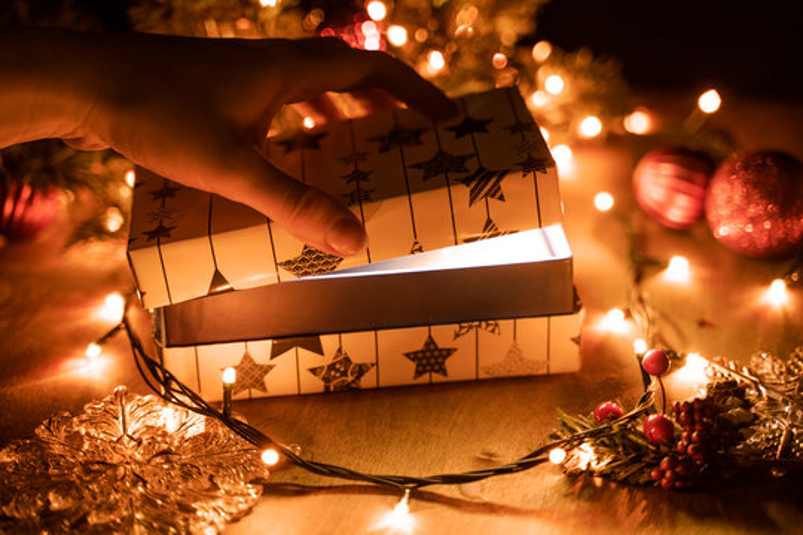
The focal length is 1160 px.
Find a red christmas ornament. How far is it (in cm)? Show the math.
Pixel: (672, 186)
Edge pixels: (668, 147), (678, 229)
Size in the image = √((678 − 668)² + (229 − 147)²) = 83 px
Actual size ≈ 4.9 cm
Depth = focal length × actual size ÷ size in the image = 1160 × 4.9 ÷ 83 = 68.5 cm
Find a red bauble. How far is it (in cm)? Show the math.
Pixel: (757, 204)
Edge pixels: (753, 153), (763, 257)
Size in the image = √((763 − 753)² + (257 − 153)²) = 104 px
Actual size ≈ 5.8 cm
Depth = focal length × actual size ÷ size in the image = 1160 × 5.8 ÷ 104 = 64.7 cm
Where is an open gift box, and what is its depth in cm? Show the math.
Pixel: (382, 293)
Edge pixels: (142, 297), (561, 231)
Size in the image = √((561 − 142)² + (297 − 231)²) = 424 px
Actual size ≈ 21.5 cm
Depth = focal length × actual size ÷ size in the image = 1160 × 21.5 ÷ 424 = 58.8 cm
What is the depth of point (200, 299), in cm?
58.4
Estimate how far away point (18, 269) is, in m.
0.714
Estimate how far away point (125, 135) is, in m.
0.574
